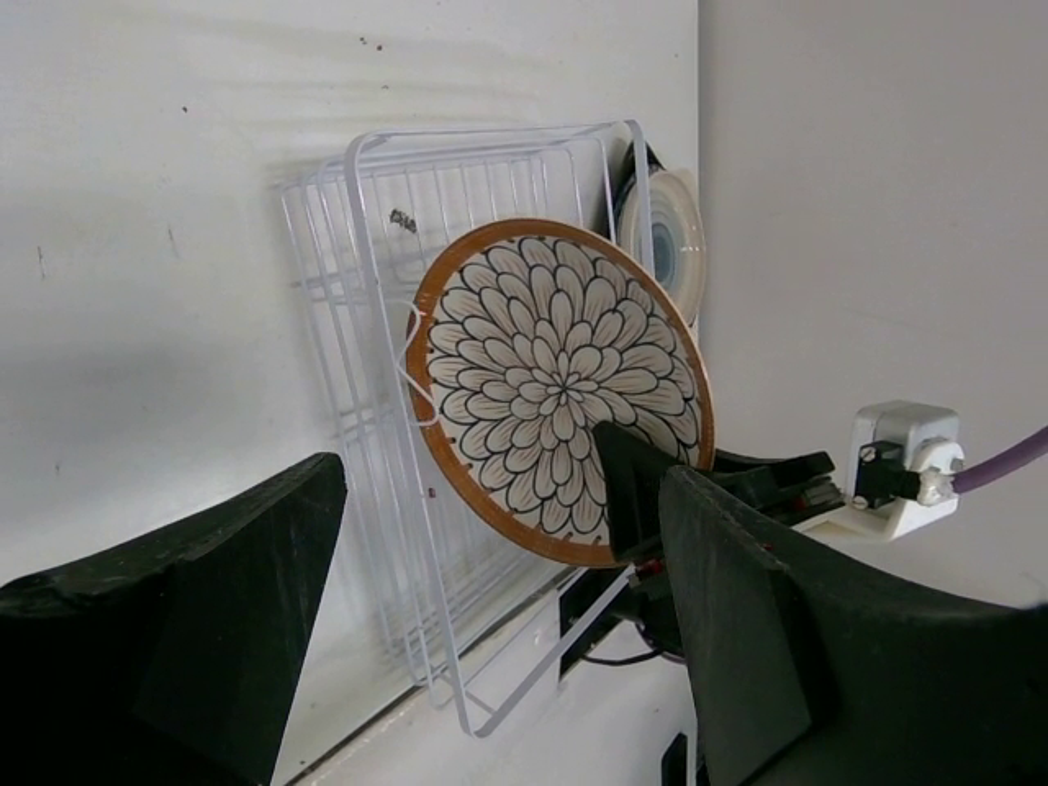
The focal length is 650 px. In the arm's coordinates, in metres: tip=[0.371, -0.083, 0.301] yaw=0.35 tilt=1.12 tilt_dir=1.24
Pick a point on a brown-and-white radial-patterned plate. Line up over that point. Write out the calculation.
Brown-and-white radial-patterned plate: pixel (547, 336)
Spot straight below the gripper: (66, 393)
Error right in the picture ≈ 0.192 m
Error up in the picture ≈ 0.029 m
Picture right, in the arm's axes = (cos(yaw), sin(yaw)) = (cos(0.35), sin(0.35)) = (0.939, 0.343)
Picture up, in the arm's axes = (-sin(yaw), cos(yaw)) = (-0.343, 0.939)
Move = error right · picture right + error up · picture up = 0.192 · (0.939, 0.343) + 0.029 · (-0.343, 0.939) = (0.170, 0.093) m
Goal = tip + move = (0.371, -0.083) + (0.170, 0.093) = (0.541, 0.010) m
Length of the move = √(0.170² + 0.093²) = 0.194 m
Already lined up (within 0.02 m)? 0.194 ≥ 0.02, so no
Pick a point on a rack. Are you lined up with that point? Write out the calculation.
Rack: pixel (377, 192)
Spot straight below the gripper: (66, 393)
Error right in the picture ≈ 0.201 m
Error up in the picture ≈ 0.132 m
Picture right, in the arm's axes = (cos(yaw), sin(yaw)) = (cos(0.35), sin(0.35)) = (0.939, 0.343)
Picture up, in the arm's axes = (-sin(yaw), cos(yaw)) = (-0.343, 0.939)
Move = error right · picture right + error up · picture up = 0.201 · (0.939, 0.343) + 0.132 · (-0.343, 0.939) = (0.143, 0.193) m
Goal = tip + move = (0.371, -0.083) + (0.143, 0.193) = (0.514, 0.110) m
Length of the move = √(0.143² + 0.193²) = 0.240 m
Lined up (within 0.02 m)? 0.240 ≥ 0.02, so no
